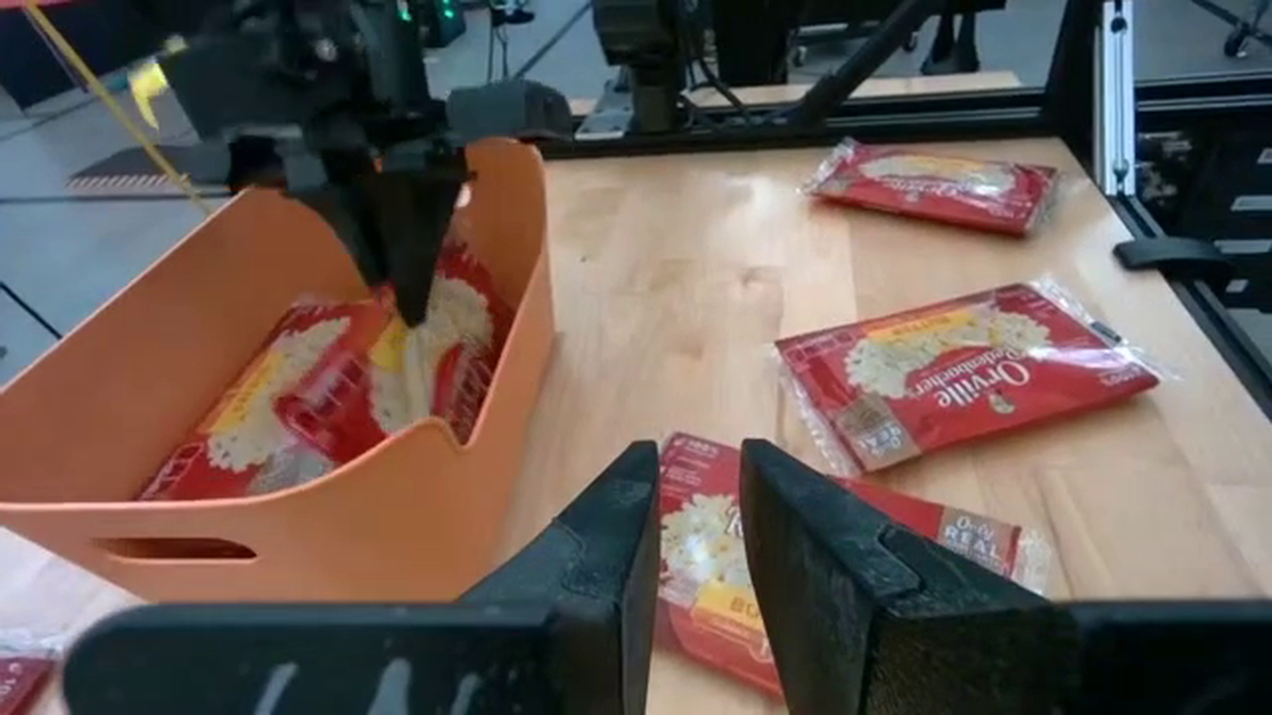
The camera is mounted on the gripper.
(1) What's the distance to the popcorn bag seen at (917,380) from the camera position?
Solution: 336 millimetres, roughly.
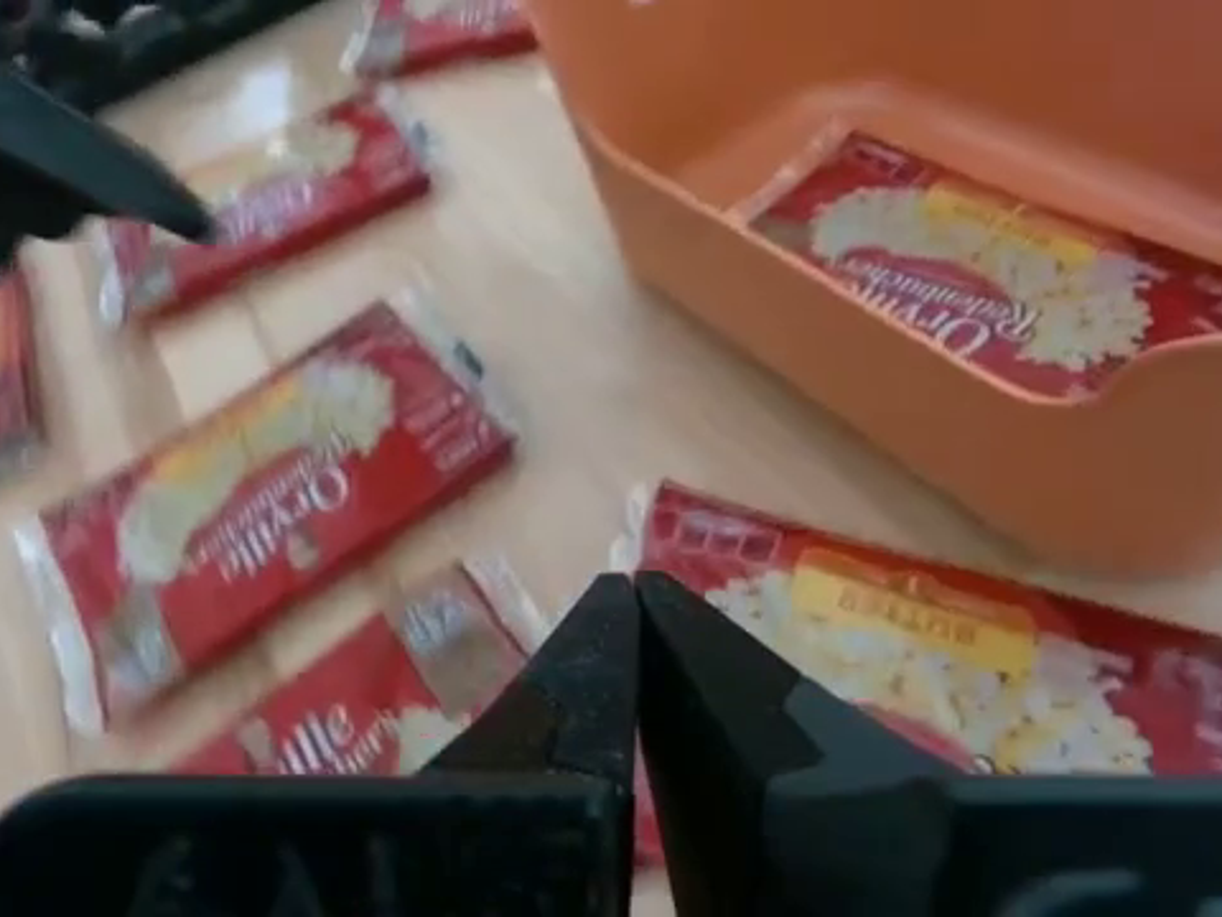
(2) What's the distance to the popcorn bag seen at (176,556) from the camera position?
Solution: 284 millimetres, roughly.
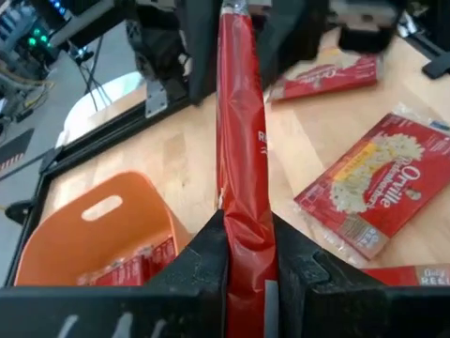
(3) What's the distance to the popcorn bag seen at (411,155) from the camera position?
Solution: 319 millimetres, roughly.
